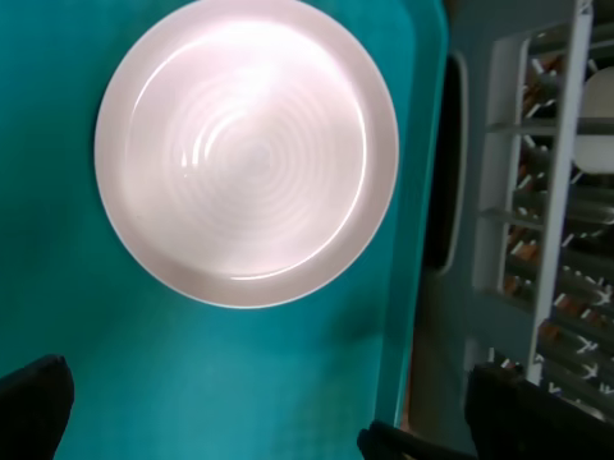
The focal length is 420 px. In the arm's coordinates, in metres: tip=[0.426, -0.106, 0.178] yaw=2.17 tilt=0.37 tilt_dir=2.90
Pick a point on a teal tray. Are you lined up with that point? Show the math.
Teal tray: at (211, 382)
Going straight down, the gripper lands at: (191, 225)
Gap right in the image ≈ 0.011 m
Gap up in the image ≈ -0.117 m
Image right, in the arm's axes = (cos(yaw), sin(yaw)) = (cos(2.17), sin(2.17)) = (-0.564, 0.826)
Image up, in the arm's axes = (-sin(yaw), cos(yaw)) = (-0.826, -0.564)
Move = gap right · image right + gap up · image up = 0.011 · (-0.564, 0.826) + (-0.117) · (-0.826, -0.564) = (0.090, 0.075) m
Target = tip + move = (0.426, -0.106) + (0.090, 0.075) = (0.516, -0.031) m
Distance to move = √(0.090² + 0.075²) = 0.117 m
Lined up (within 0.02 m)? 0.117 ≥ 0.02, so no
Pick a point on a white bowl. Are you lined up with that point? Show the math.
White bowl: at (246, 147)
Going straight down, the gripper lands at: (191, 225)
Gap right in the image ≈ 0.037 m
Gap up in the image ≈ 0.050 m
Image right, in the arm's axes = (cos(yaw), sin(yaw)) = (cos(2.17), sin(2.17)) = (-0.564, 0.826)
Image up, in the arm's axes = (-sin(yaw), cos(yaw)) = (-0.826, -0.564)
Move = gap right · image right + gap up · image up = 0.037 · (-0.564, 0.826) + 0.050 · (-0.826, -0.564) = (-0.062, 0.002) m
Target = tip + move = (0.426, -0.106) + (-0.062, 0.002) = (0.364, -0.104) m
Distance to move = √((-0.062)² + 0.002²) = 0.062 m
Lined up (within 0.02 m)? 0.062 ≥ 0.02, so no
